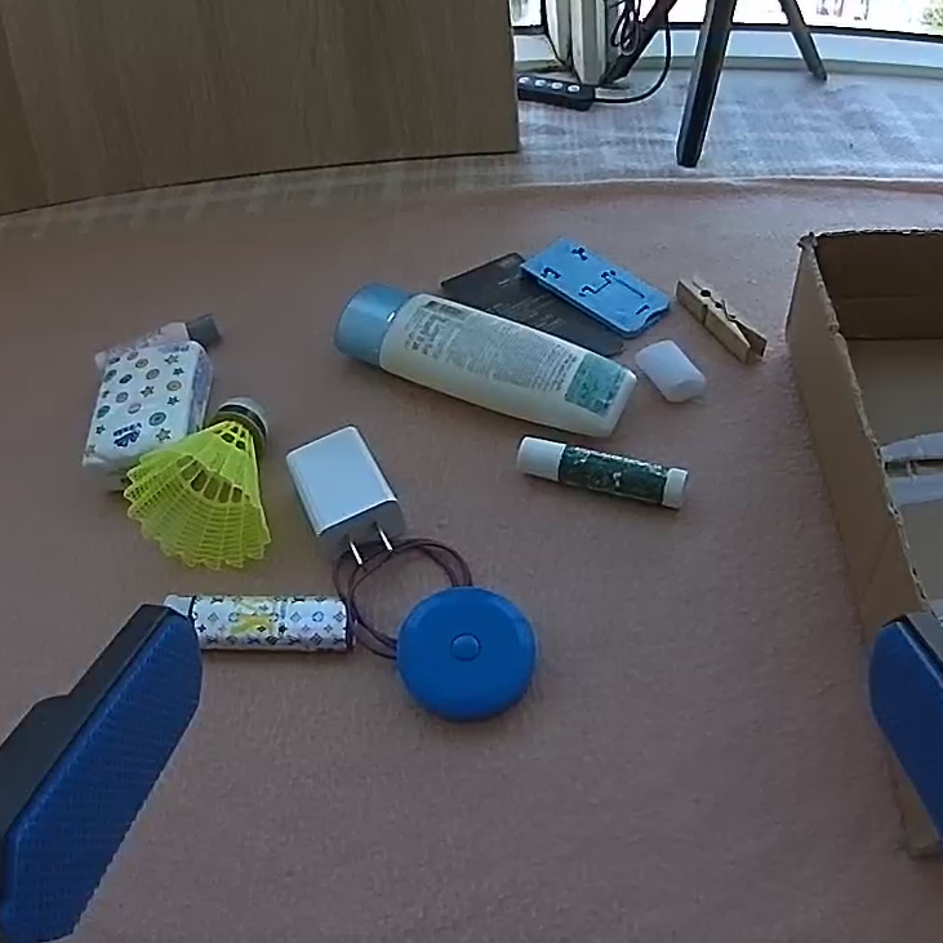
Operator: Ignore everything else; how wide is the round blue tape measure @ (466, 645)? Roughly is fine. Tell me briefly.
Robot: Close to 5 cm.
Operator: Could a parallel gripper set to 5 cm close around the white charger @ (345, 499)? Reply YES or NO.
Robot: YES
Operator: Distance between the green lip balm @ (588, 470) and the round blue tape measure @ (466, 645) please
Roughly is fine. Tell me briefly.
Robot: About 9 cm apart.
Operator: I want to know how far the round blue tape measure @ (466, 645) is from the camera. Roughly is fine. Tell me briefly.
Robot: Looks like 27 cm.
